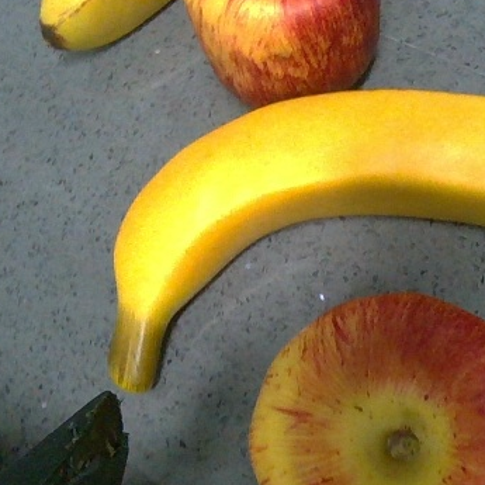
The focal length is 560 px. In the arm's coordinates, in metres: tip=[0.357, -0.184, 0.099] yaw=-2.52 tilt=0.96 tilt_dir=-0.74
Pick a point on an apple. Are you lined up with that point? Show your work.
Apple: pixel (405, 436)
Going straight down, the gripper lands at: (358, 414)
Offset right in the image ≈ 0.009 m
Offset up in the image ≈ -0.004 m
Image right, in the arm's axes = (cos(yaw), sin(yaw)) = (cos(-2.52), sin(-2.52)) = (-0.813, -0.582)
Image up, in the arm's axes = (-sin(yaw), cos(yaw)) = (0.582, -0.813)
Move = offset right × image right + offset up × image up = 0.009 × (-0.813, -0.582) + (-0.004) × (0.582, -0.813) = (-0.010, -0.002) m
Goal = tip + move = (0.357, -0.184) + (-0.010, -0.002) = (0.347, -0.186) m
Length of the move = √((-0.010)² + (-0.002)²) = 0.010 m
Lined up (within 0.02 m)? 0.010 < 0.02, so yes
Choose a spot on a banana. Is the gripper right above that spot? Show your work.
Banana: pixel (474, 159)
Going straight down, the gripper lands at: (358, 414)
Offset right in the image ≈ 0.033 m
Offset up in the image ≈ 0.076 m
Image right, in the arm's axes = (cos(yaw), sin(yaw)) = (cos(-2.52), sin(-2.52)) = (-0.813, -0.582)
Image up, in the arm's axes = (-sin(yaw), cos(yaw)) = (0.582, -0.813)
Move = offset right × image right + offset up × image up = 0.033 × (-0.813, -0.582) + 0.076 × (0.582, -0.813) = (0.017, -0.081) m
Goal = tip + move = (0.357, -0.184) + (0.017, -0.081) = (0.374, -0.265) m
Length of the move = √(0.017² + (-0.081)²) = 0.083 m
Lined up (within 0.02 m)? 0.083 ≥ 0.02, so no
